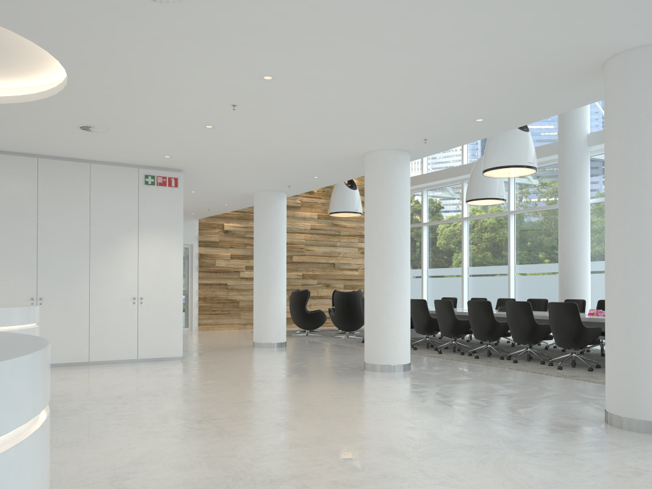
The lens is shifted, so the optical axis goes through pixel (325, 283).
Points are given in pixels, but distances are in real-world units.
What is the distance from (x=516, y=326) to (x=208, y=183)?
19.5 feet

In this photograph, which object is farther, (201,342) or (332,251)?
(332,251)

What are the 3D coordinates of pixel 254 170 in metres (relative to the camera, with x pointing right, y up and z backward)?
(-1.18, 1.86, -9.31)

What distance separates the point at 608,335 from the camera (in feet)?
15.7

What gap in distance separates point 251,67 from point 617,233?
11.3 feet

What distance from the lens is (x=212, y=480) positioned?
336 centimetres

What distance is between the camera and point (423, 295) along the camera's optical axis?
17224mm

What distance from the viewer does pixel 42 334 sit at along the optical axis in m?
8.19

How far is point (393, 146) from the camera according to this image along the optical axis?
7694 mm

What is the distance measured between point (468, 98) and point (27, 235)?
20.8 ft

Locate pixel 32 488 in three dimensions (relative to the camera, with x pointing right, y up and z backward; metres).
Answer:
(-0.67, -0.46, -1.28)

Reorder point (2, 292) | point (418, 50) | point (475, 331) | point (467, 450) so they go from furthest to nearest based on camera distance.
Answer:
point (475, 331)
point (2, 292)
point (418, 50)
point (467, 450)

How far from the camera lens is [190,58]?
4803mm

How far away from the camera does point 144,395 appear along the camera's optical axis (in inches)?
240

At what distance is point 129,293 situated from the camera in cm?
879

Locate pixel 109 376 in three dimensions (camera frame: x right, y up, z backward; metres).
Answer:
(-2.84, -1.22, -7.39)

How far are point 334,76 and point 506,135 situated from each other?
481 centimetres

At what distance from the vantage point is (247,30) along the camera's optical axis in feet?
14.1

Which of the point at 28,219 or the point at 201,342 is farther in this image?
the point at 201,342

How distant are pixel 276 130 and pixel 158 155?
2.21 meters

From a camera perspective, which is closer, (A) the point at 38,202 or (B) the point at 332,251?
(A) the point at 38,202

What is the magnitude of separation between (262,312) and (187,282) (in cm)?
525

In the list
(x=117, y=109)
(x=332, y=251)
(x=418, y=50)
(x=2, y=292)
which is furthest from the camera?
(x=332, y=251)
